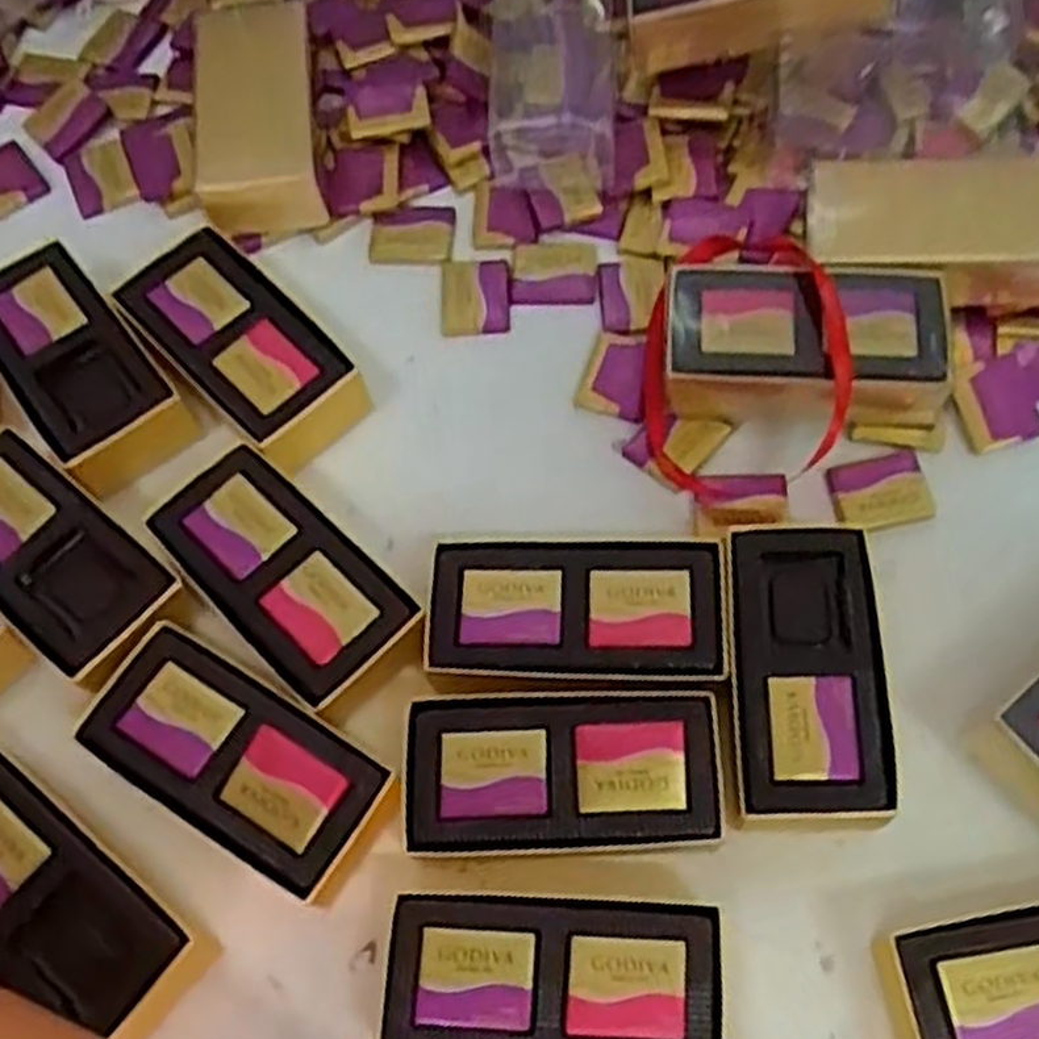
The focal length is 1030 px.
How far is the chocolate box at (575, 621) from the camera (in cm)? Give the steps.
Endpoints: (427, 611), (723, 611)
Physical size ≈ 11.7 cm
Size in the image = 723 - 427 = 296 px
Depth = focal length × physical size / size in the image = 1030 × 11.7 / 296 = 40.7 cm
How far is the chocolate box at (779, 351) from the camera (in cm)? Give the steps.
Endpoints: (665, 341), (950, 345)
Physical size ≈ 12.2 cm
Size in the image = √((950 - 665)² + (345 - 341)²) = 285 px
Depth = focal length × physical size / size in the image = 1030 × 12.2 / 285 = 44.1 cm
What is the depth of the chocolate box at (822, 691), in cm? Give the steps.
Endpoints: (804, 526), (820, 818)
Physical size ≈ 11.2 cm
Size in the image = √((820 - 804)² + (818 - 526)²) = 292 px
Depth = focal length × physical size / size in the image = 1030 × 11.2 / 292 = 39.5 cm
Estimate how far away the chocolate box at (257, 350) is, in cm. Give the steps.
Endpoints: (154, 259), (340, 437)
Physical size ≈ 11.6 cm
Size in the image = √((340 - 154)² + (437 - 259)²) = 257 px
Depth = focal length × physical size / size in the image = 1030 × 11.6 / 257 = 46.5 cm
